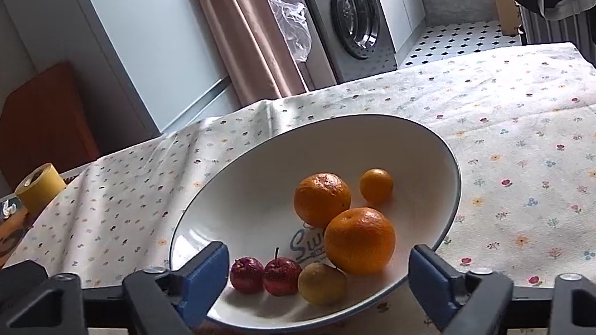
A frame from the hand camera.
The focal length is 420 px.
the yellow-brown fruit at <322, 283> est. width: 2.9 centimetres
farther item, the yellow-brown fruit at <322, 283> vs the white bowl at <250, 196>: The white bowl
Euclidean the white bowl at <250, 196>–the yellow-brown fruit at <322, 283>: 13.0 centimetres
